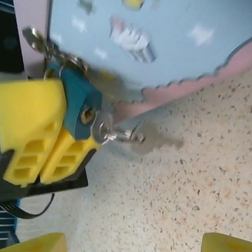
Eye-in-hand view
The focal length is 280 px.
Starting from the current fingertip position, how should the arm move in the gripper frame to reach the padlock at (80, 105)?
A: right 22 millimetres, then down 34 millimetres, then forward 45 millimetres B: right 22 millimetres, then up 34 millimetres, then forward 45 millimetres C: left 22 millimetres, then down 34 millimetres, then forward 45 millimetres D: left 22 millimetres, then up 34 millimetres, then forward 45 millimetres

D

